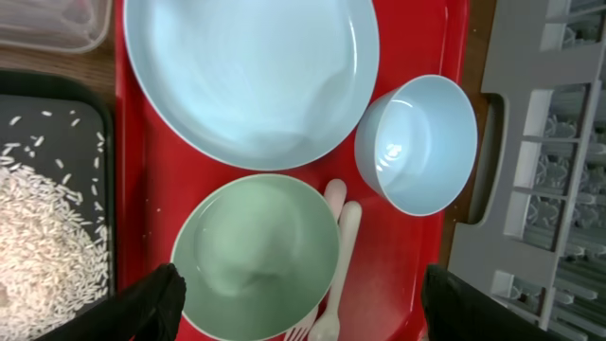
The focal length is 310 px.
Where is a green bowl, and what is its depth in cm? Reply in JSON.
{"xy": [257, 247], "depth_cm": 25.5}
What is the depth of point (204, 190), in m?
0.23
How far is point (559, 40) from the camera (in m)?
0.29
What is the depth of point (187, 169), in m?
0.23
